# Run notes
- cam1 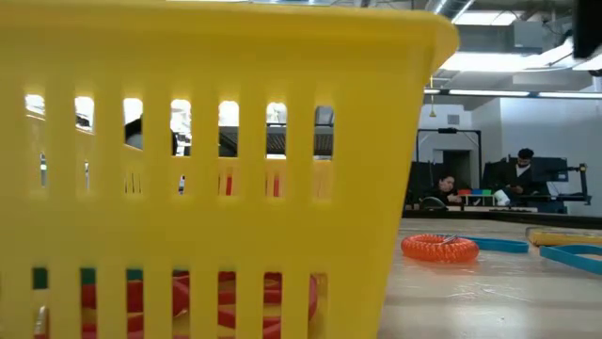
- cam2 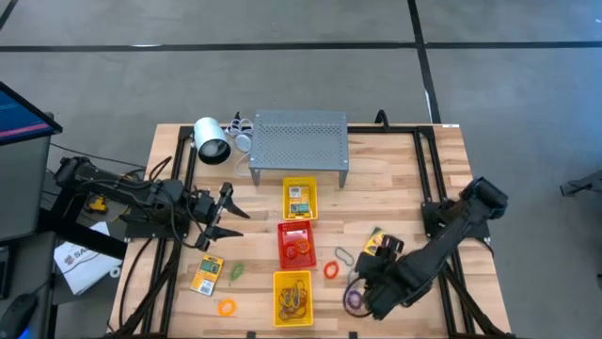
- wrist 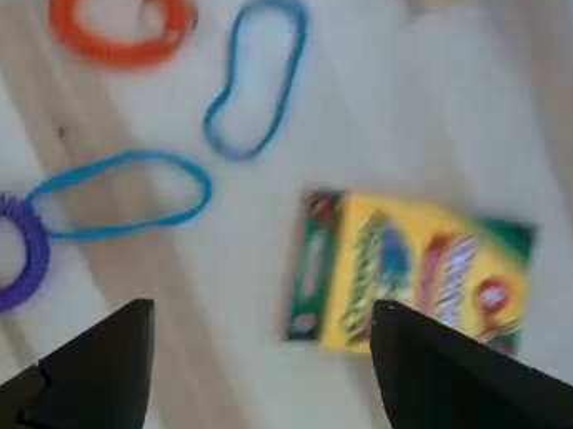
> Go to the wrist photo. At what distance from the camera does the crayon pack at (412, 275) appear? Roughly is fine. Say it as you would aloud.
Twenty-six centimetres.
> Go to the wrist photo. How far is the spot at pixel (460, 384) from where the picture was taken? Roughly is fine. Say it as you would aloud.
Eight centimetres.
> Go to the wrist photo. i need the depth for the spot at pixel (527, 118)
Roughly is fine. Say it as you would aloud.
Twenty-eight centimetres.
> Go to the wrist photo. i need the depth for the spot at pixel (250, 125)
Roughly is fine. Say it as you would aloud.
Twenty-four centimetres.
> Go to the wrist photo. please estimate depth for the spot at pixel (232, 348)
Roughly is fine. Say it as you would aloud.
Twenty-four centimetres.
